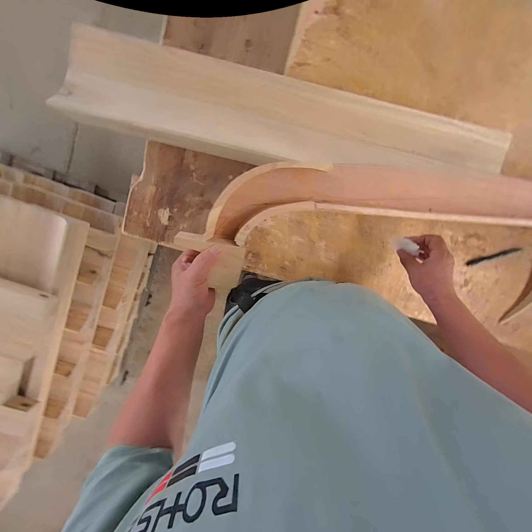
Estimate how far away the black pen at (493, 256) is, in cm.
60.0
